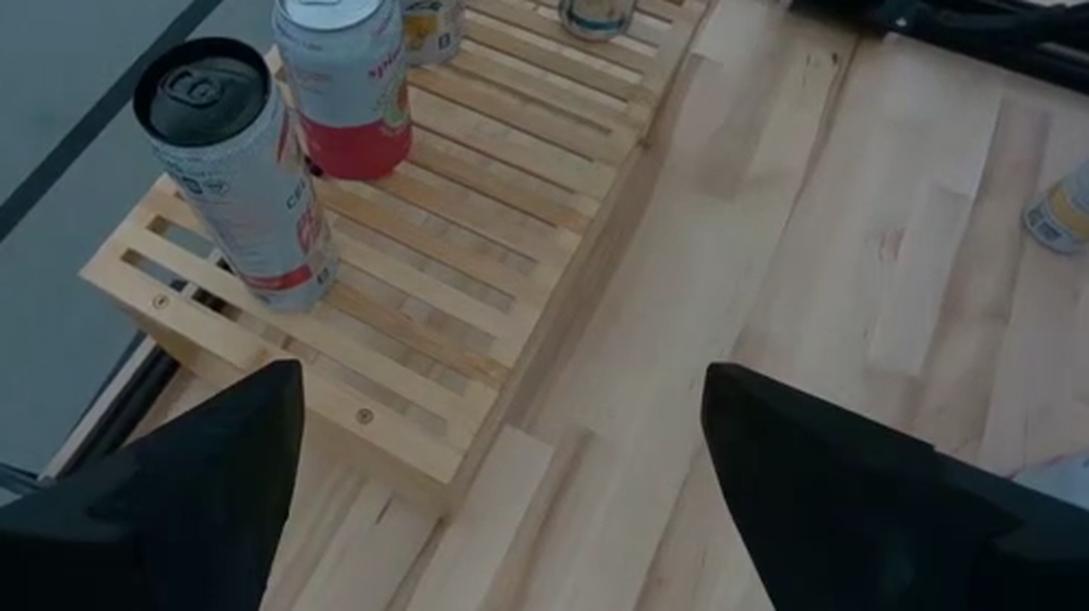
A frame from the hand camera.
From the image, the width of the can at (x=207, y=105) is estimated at 0.05 m.
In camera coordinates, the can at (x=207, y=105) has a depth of 0.27 m.
